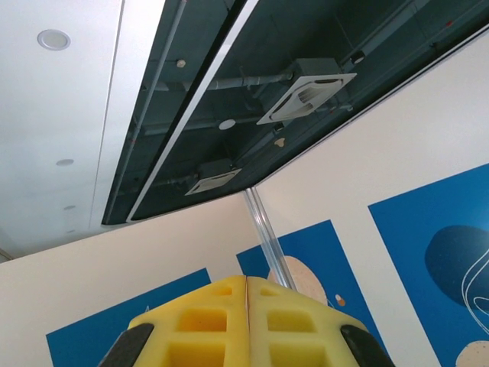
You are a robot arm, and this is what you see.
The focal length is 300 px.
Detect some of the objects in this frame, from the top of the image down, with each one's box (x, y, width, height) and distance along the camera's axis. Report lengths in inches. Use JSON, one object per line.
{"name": "round recessed ceiling light", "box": [37, 29, 33, 21], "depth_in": 57.6}
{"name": "white ceiling air conditioner", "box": [257, 73, 99, 52], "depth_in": 137.7}
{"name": "ceiling pipe", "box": [155, 73, 138, 19], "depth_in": 130.0}
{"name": "ceiling pipe", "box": [143, 115, 119, 21], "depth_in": 125.1}
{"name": "round recessed ceiling light", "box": [219, 119, 17, 11], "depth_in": 157.1}
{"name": "round recessed ceiling light", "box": [56, 159, 18, 8], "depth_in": 102.3}
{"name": "blue wall panel", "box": [370, 165, 119, 201], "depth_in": 23.0}
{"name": "white ceiling air conditioner", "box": [186, 169, 55, 27], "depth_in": 208.0}
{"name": "silver metal pole", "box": [244, 187, 52, 104], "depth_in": 39.0}
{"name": "blue wall panel", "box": [238, 221, 144, 122], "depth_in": 33.7}
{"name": "blue wall panel", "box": [47, 269, 163, 98], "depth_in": 27.4}

